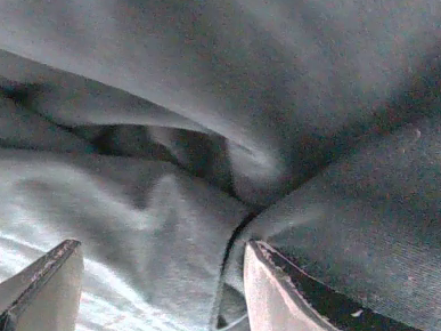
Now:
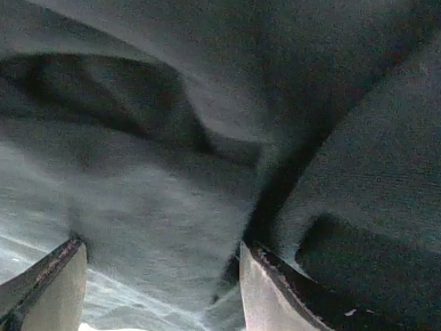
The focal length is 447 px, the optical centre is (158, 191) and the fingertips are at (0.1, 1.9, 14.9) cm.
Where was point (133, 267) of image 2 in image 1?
[156, 281]
